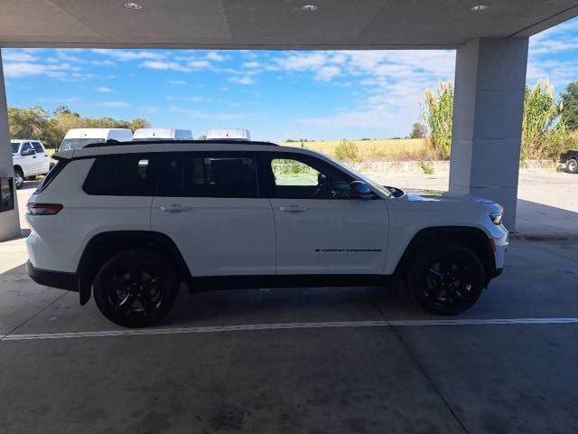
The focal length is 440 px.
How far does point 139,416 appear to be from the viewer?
3.01 m

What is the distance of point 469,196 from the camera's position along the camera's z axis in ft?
16.5

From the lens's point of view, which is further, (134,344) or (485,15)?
(485,15)

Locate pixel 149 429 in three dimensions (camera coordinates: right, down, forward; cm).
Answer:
(-90, 137, 288)

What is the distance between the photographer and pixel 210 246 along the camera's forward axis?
4434 millimetres

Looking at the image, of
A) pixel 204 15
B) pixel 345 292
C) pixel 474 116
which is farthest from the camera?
pixel 474 116

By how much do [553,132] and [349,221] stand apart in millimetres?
25906

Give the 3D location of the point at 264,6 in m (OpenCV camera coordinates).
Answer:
(-0.35, -2.99, 6.34)

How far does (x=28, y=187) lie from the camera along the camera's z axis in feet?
63.2

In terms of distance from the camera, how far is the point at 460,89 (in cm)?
895

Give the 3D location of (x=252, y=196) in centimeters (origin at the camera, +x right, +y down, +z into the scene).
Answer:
(-37, -21, 448)

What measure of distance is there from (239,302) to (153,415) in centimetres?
229

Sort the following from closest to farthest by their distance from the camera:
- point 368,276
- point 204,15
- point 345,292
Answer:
point 368,276 → point 345,292 → point 204,15

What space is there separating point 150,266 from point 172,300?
41cm

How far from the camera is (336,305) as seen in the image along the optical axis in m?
5.14

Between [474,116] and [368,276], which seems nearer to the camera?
[368,276]

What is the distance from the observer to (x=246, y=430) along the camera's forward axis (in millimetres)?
2859

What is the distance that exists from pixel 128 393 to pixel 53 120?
50600mm

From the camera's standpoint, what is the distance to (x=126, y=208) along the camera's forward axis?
432 centimetres

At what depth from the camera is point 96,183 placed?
4375 millimetres

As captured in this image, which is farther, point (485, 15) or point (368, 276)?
point (485, 15)

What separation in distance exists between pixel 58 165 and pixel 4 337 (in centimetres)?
175

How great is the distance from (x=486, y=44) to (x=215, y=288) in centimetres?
687
